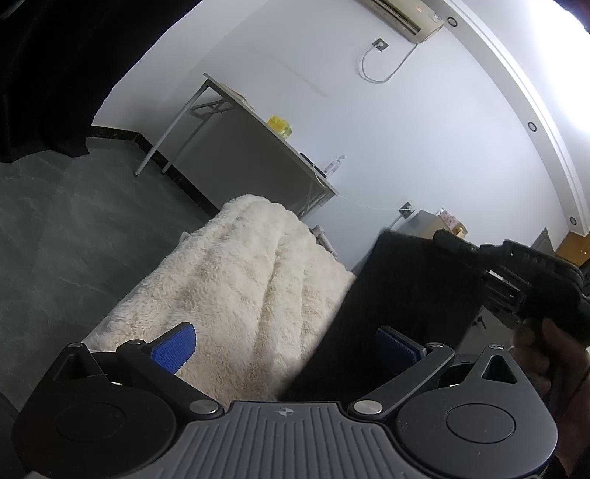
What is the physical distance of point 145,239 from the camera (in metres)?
1.118

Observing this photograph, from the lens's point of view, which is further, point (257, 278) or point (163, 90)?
point (163, 90)

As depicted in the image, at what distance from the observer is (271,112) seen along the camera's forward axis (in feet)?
5.266

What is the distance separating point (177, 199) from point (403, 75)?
173.7cm

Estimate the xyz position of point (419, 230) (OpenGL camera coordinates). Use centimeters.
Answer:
(78.2, 19.7, -147.1)

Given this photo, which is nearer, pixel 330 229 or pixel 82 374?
pixel 82 374

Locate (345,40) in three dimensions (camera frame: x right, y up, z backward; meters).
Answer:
(0.413, 1.519, -1.398)

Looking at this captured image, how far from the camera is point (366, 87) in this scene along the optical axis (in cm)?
149.9

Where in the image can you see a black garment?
(398, 306)

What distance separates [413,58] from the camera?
1.381 m

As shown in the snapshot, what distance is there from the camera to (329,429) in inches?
2.09

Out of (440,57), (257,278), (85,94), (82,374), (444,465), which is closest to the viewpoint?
(444,465)

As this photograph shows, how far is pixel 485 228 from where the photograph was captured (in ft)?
5.630

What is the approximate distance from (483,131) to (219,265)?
84.73 inches

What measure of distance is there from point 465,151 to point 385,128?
2.093 ft

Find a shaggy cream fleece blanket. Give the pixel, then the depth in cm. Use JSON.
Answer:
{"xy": [240, 280], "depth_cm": 39.7}

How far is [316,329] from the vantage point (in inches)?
19.49

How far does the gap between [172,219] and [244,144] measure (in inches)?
26.88

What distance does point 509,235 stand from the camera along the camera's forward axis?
5.612 ft
